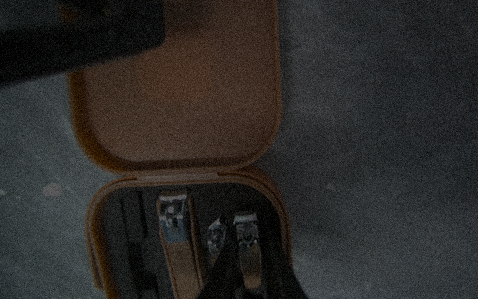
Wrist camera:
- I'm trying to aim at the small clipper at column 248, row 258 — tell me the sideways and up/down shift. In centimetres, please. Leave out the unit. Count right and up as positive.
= 0.2, -0.1
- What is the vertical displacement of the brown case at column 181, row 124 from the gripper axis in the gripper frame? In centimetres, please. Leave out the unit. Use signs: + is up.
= 5.7
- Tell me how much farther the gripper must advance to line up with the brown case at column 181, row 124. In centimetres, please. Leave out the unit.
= 2.5
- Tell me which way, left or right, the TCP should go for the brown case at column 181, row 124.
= left
